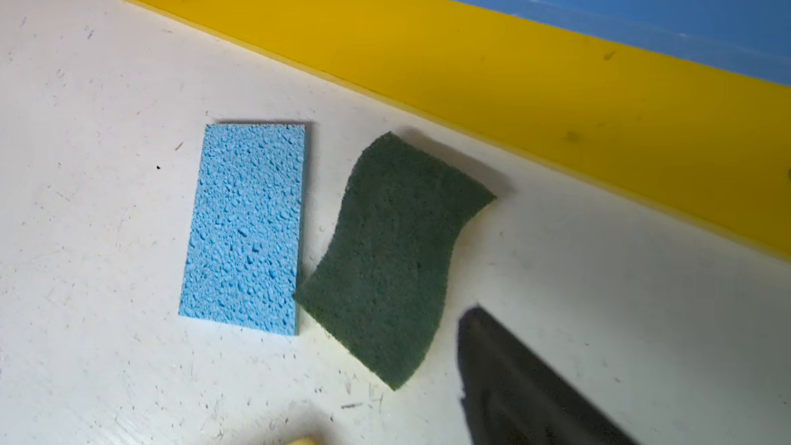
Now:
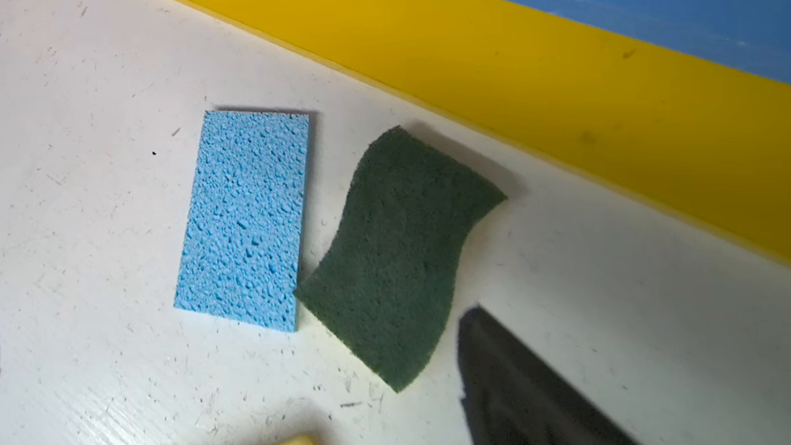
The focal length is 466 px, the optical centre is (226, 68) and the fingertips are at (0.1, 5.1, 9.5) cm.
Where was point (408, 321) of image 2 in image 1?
[403, 320]
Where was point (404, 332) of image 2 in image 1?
[400, 331]
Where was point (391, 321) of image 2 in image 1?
[387, 321]
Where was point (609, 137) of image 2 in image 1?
[593, 135]
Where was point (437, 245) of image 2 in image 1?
[429, 245]
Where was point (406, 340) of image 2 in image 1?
[401, 338]
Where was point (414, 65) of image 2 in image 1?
[405, 74]
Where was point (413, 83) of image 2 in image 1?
[404, 91]
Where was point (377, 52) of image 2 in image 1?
[369, 63]
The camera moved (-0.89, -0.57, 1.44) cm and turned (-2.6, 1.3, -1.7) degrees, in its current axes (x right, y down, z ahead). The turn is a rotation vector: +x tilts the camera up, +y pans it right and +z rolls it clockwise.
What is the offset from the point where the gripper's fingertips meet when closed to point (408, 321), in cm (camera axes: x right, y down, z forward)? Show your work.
Match in image 1: (403, 320)
Lens distortion: small
With the camera's turn undone = (403, 320) rotated by (2.6, -1.3, 1.7) degrees = (380, 296)
Parallax in x = 380 - 408 = -28 px
Pixels from centre = 380 - 226 = 154 px
Depth = (focal length * move right - pixels from centre * move ahead) / parallax = (466 * (-0.89) - 154 * 1.44) / (-28) = (-414.74 - 221.76) / (-28) = -636.5 / (-28) = 22.7 cm
Right of the camera: about 9.0 cm
Down from the camera: about 11.5 cm
Offset = (right, down, depth) - fingertips = (9.0, 11.5, 22.7) - (0.1, 5.1, 9.5) = (8.9, 6.4, 13.2) cm
If I closed now, would that point be between the fingertips? no
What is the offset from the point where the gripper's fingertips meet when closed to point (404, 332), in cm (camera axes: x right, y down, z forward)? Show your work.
Match in image 1: (400, 331)
Lens distortion: small
With the camera's turn undone = (400, 331) rotated by (2.6, -1.3, 1.7) degrees = (377, 307)
Parallax in x = 377 - 404 = -27 px
Pixels from centre = 377 - 226 = 151 px
Depth = (focal length * move right - pixels from centre * move ahead) / parallax = (466 * (-0.89) - 151 * 1.44) / (-27) = (-414.74 - 217.44) / (-27) = -632.18 / (-27) = 23.4 cm
Right of the camera: about 9.0 cm
Down from the camera: about 12.4 cm
Offset = (right, down, depth) - fingertips = (9.0, 12.4, 23.4) - (0.1, 5.1, 9.5) = (8.9, 7.3, 13.9) cm
If I closed now, would that point be between the fingertips? no
